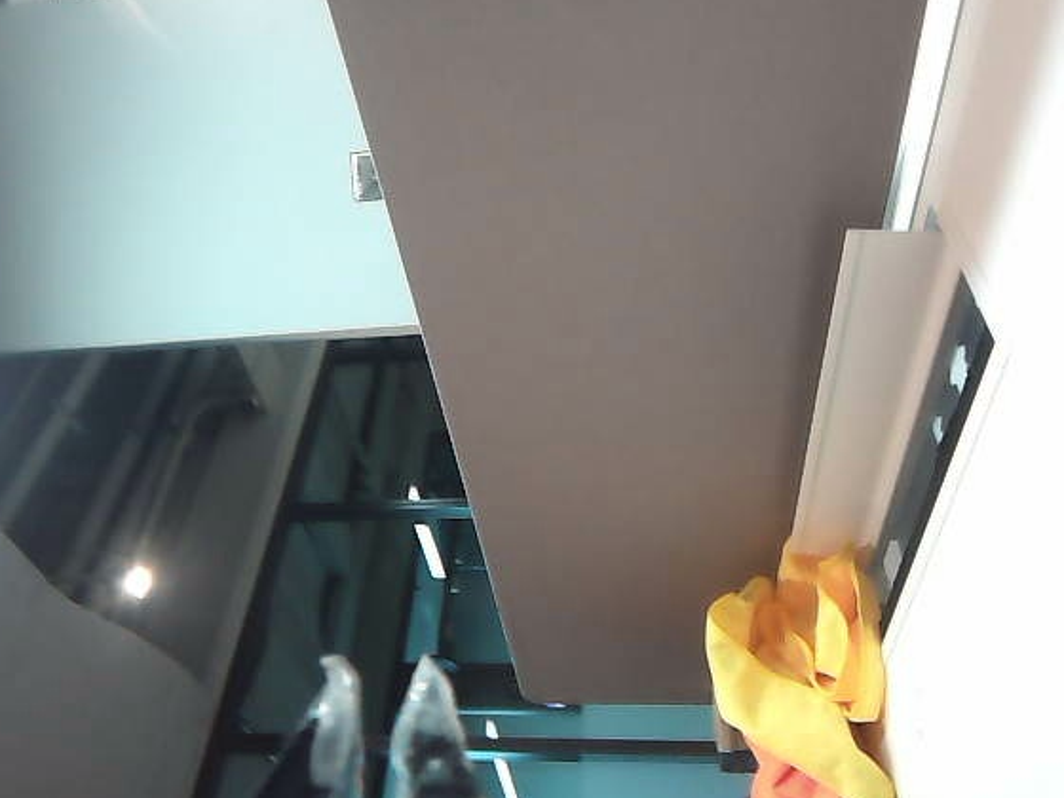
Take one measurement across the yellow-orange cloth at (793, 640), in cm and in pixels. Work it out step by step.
Real size ≈ 18.2 cm
Edge pixels: (786, 548), (804, 771)
Size in the image = √((804 - 786)² + (771 - 548)²) = 224 px
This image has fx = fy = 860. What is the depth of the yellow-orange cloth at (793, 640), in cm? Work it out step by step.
Depth = focal length · real size / size in the image = 860 · 18.2 / 224 = 69.9 cm
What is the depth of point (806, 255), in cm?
57.9
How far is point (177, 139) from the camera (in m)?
2.29
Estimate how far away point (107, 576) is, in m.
3.32
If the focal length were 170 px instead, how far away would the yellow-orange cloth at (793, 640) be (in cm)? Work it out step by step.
Depth = focal length · real size / size in the image = 170 · 18.2 / 224 = 13.8 cm
